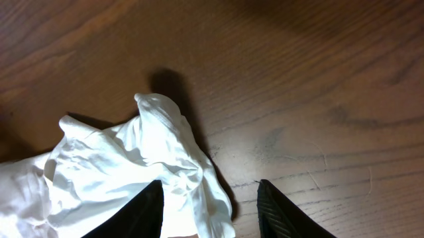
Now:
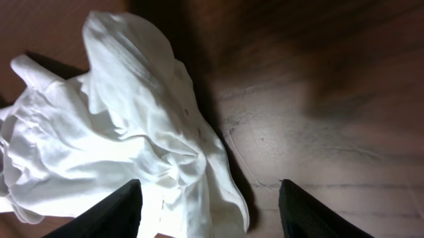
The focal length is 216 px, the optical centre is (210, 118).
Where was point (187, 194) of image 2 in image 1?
[192, 195]
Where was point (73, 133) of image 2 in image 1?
[112, 165]
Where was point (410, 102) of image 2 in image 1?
[299, 129]
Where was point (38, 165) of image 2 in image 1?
[74, 195]
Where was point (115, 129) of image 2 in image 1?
[143, 159]
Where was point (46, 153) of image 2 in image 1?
[82, 185]
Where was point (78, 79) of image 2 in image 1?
[112, 129]
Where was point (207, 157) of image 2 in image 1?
[203, 171]
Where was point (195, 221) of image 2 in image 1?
[199, 212]
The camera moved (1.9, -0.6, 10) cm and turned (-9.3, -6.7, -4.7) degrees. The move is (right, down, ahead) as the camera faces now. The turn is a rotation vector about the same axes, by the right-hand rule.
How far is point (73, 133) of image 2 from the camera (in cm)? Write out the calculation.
Same point in image 1: (112, 165)
Lens distortion: small
Corrected for the turn = (112, 165) rotated by (9.3, 6.7, 4.7) degrees = (141, 121)
Disparity in x = 141 - 73 = 68 px
Pixels from centre = 141 - 210 = -69 px
Depth = (focal length × move right - pixels from centre × move ahead) / disparity = (216 × 1.9 - (-69) × 10) / 68 = (410.4 - (-690)) / 68 = 1100.4 / 68 = 16.2 cm
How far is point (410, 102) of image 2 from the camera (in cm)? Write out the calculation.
Same point in image 1: (299, 129)
Lens distortion: small
Corrected for the turn = (299, 129) rotated by (9.3, 6.7, 4.7) degrees = (331, 102)
Disparity in x = 331 - 410 = -79 px
Pixels from centre = 331 - 210 = 121 px
Depth = (focal length × move right - pixels from centre × move ahead) / disparity = (216 × 1.9 - 121 × 10) / (-79) = (410.4 - 1210) / (-79) = -799.6 / (-79) = 10.1 cm
